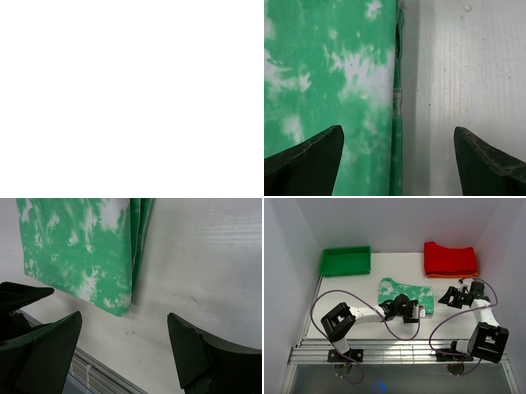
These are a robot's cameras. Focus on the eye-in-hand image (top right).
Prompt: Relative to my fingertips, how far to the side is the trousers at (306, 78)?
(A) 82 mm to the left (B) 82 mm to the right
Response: A

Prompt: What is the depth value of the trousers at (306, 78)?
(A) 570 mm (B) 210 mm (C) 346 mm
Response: B

